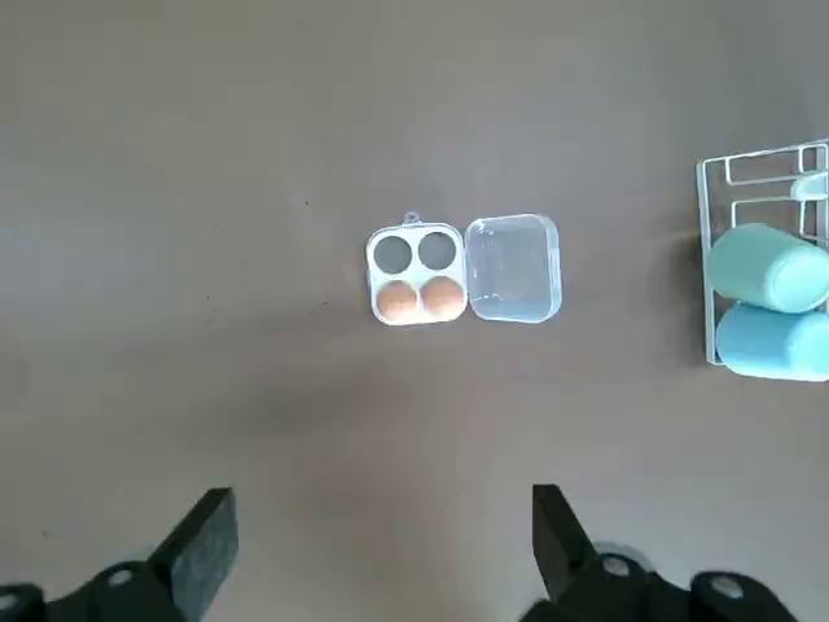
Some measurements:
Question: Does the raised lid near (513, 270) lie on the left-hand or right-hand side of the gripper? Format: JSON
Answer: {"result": "right"}

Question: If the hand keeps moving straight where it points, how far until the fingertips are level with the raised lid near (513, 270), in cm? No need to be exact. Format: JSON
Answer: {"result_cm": 37}

